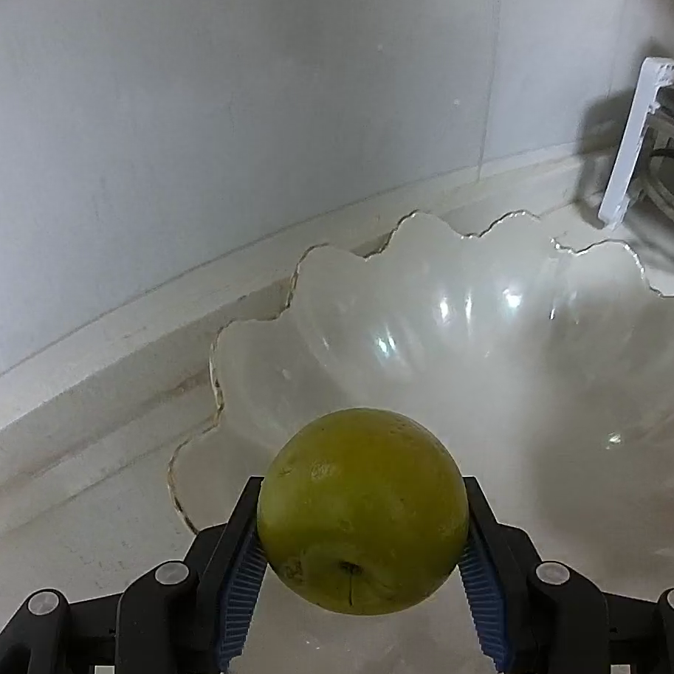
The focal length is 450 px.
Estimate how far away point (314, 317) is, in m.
0.212
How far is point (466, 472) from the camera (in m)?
0.212
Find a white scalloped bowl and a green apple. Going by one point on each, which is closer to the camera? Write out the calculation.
White scalloped bowl: pixel (593, 401), depth ~ 23.1 cm
Green apple: pixel (364, 504), depth ~ 8.3 cm
Comparison: 8.3 < 23.1
Closer: green apple
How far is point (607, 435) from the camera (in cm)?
22.0
